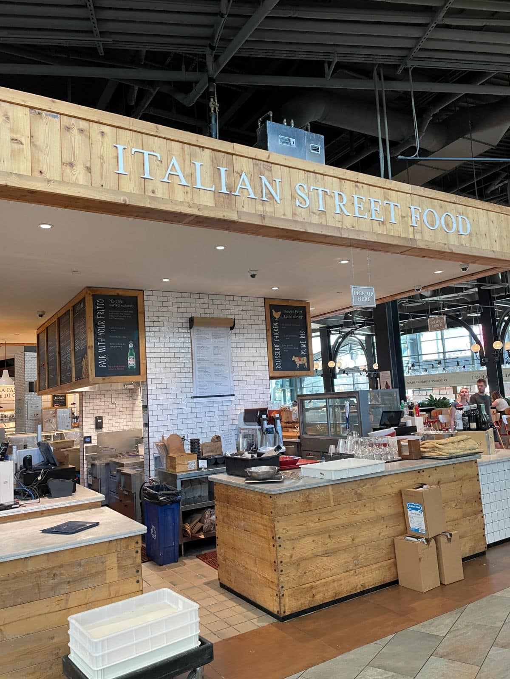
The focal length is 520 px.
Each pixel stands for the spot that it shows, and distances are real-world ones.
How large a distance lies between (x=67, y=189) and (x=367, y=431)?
4696 millimetres

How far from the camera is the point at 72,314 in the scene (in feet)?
21.9

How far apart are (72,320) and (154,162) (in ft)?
11.3

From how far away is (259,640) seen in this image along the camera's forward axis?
3.43 m

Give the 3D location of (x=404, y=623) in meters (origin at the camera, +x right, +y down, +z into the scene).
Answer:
(1.02, 1.93, 3.54)

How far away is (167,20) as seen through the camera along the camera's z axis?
4.08 meters

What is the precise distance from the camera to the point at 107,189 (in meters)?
3.47

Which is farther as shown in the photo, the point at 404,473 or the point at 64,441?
the point at 64,441

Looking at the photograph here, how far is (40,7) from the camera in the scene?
384 cm

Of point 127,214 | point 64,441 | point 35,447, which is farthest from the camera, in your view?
point 64,441

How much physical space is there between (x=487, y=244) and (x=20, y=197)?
4.80m

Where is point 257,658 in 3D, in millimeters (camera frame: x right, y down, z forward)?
(14, 1962, 3197)

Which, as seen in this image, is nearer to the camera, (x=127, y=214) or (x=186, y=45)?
(x=127, y=214)

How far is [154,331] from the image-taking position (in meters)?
6.43

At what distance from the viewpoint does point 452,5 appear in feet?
14.0

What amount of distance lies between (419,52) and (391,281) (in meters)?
2.80

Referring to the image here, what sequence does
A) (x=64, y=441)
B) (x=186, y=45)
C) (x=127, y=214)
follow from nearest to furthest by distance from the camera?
(x=127, y=214), (x=186, y=45), (x=64, y=441)

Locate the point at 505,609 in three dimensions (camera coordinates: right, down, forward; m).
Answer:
(1.73, 1.86, 3.59)

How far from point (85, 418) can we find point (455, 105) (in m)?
7.17

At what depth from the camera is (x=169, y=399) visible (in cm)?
644

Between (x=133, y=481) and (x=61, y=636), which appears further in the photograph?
(x=133, y=481)

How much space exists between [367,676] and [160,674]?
1242mm

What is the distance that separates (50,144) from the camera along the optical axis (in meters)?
3.34
